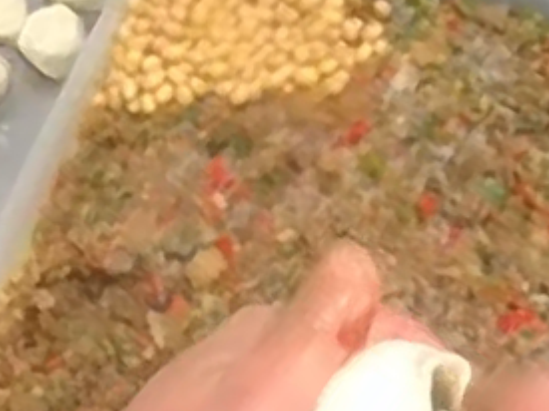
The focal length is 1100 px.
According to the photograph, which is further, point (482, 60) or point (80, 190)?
point (482, 60)

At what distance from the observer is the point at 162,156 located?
49.7cm

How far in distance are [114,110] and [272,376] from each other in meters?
0.26

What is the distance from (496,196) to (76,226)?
0.621ft

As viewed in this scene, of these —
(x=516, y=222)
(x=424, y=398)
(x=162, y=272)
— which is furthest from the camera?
(x=516, y=222)

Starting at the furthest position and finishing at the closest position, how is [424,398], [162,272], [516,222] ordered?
[516,222], [162,272], [424,398]

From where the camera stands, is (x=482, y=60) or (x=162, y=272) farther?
(x=482, y=60)

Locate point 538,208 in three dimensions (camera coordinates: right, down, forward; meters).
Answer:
(0.119, 0.002, 0.514)

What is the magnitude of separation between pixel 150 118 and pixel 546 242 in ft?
0.61

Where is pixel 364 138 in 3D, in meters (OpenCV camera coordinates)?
(0.040, -0.030, 0.504)

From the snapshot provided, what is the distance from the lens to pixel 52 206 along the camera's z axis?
19.34 inches

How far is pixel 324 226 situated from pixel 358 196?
0.03 metres

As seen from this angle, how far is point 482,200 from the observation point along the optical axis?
1.665 ft

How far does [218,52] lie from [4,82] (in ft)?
0.61

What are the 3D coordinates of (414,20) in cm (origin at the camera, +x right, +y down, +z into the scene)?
(6.7, -9.0, 55.0)

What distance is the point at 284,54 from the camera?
51.6 cm

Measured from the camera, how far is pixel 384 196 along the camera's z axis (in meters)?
0.49

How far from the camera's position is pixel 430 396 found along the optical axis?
277 millimetres

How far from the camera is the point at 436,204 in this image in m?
0.50

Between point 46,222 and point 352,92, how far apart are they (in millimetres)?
149

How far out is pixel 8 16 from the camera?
653mm

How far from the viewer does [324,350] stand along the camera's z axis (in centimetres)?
28.3
